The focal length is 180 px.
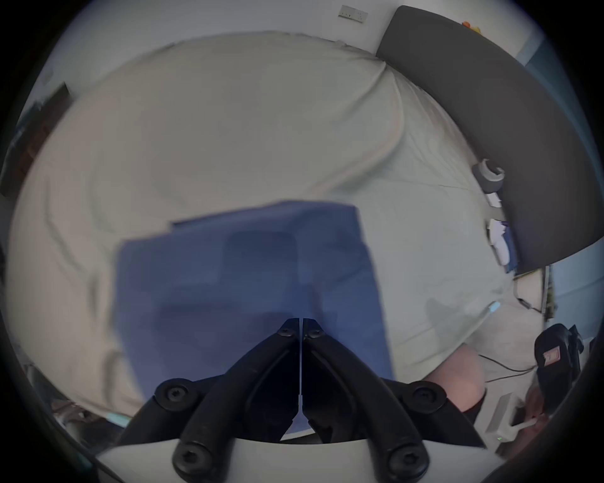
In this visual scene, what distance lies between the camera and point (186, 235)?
0.141 metres

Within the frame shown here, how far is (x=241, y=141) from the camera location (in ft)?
0.583

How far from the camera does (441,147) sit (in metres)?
0.309

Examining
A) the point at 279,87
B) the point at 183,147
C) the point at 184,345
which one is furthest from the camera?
the point at 279,87

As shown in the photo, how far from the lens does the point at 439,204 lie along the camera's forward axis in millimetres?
231

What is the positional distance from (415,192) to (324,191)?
0.147 m

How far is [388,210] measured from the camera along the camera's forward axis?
0.193 metres

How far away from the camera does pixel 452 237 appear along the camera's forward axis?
21.9cm

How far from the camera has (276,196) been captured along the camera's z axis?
0.540ft

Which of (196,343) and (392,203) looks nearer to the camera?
(196,343)

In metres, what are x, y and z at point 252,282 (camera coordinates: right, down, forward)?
(-0.043, 0.035, 0.147)

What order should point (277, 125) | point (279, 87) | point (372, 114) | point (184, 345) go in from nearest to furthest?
point (184, 345) → point (277, 125) → point (279, 87) → point (372, 114)

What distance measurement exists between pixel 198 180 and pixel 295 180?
9.9cm

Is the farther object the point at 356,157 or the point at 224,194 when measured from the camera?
the point at 356,157

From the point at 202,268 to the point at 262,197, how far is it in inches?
3.32

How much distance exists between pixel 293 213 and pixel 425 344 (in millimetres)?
217

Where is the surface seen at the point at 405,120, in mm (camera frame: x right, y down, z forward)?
(234, -277, 300)

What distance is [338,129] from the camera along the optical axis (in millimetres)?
220

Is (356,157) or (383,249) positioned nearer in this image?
(383,249)

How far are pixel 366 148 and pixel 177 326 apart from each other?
304 millimetres

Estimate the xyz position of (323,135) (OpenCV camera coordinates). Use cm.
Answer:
(2.8, -14.0, 20.8)

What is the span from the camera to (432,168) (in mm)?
259

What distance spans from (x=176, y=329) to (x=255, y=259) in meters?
0.100
